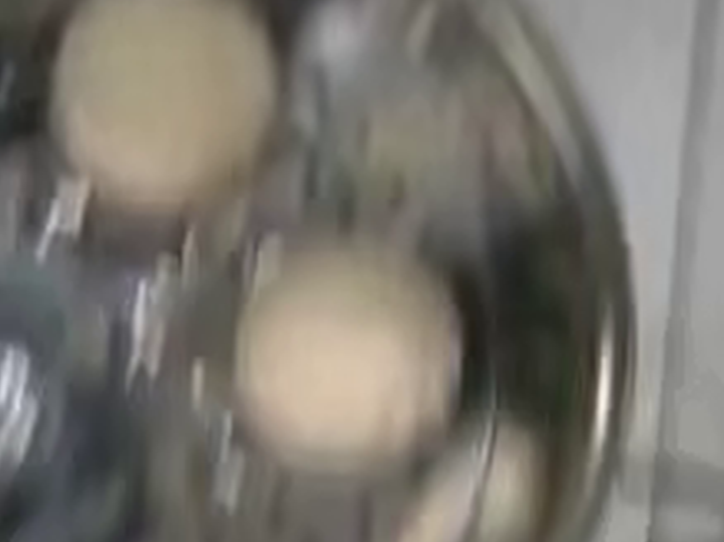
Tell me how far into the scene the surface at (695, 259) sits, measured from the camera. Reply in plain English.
From the viewpoint of this photo, the surface at (695, 259) is 626 mm away.
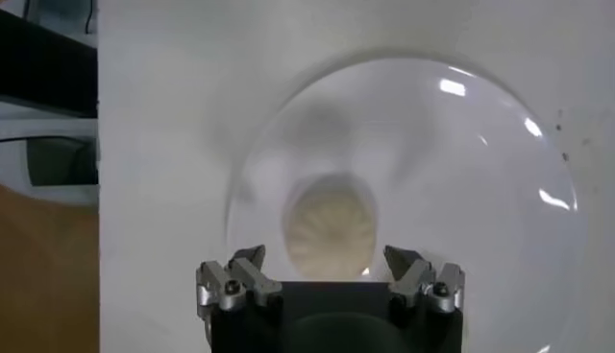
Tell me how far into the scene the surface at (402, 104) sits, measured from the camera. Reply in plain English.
From the viewpoint of this photo, the surface at (402, 104) is 289 mm away.
